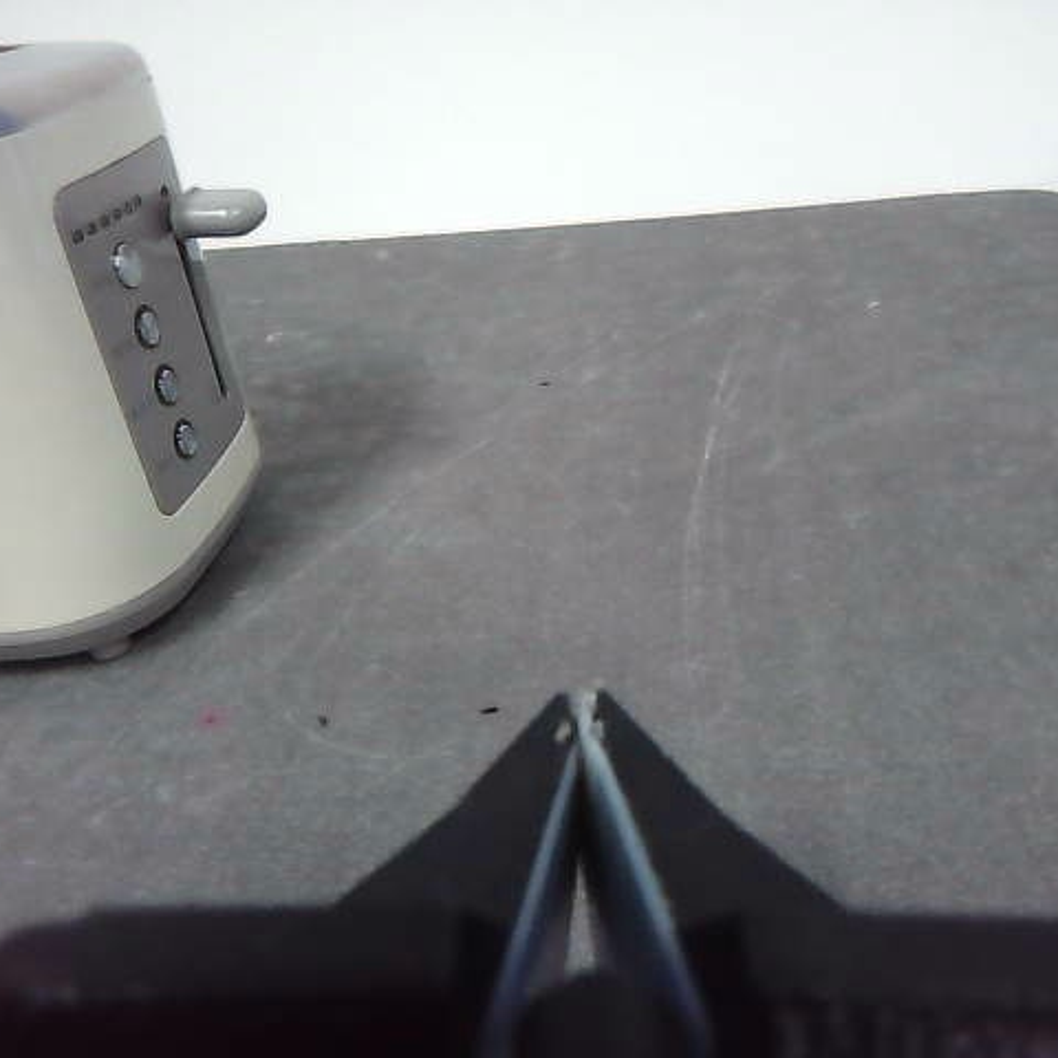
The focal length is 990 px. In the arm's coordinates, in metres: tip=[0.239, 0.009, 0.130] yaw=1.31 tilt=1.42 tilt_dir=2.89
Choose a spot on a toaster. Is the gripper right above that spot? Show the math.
Toaster: at (14, 351)
Spot straight below the gripper: below the image
Gap right in the image ~ -0.162 m
Gap up in the image ~ 0.178 m
Image right, in the arm's axes = (cos(yaw), sin(yaw)) = (cos(1.31), sin(1.31)) = (0.258, 0.966)
Image up, in the arm's axes = (-sin(yaw), cos(yaw)) = (-0.966, 0.258)
Move = gap right * image right + gap up * image up = -0.162 * (0.258, 0.966) + 0.178 * (-0.966, 0.258) = (-0.214, -0.111) m
Goal = tip + move = (0.239, 0.009) + (-0.214, -0.111) = (0.025, -0.102) m
Length of the move = sqrt((-0.214)**2 + (-0.111)**2) = 0.241 m
Lined up (within 0.02 m)? 0.241 >= 0.02, so no
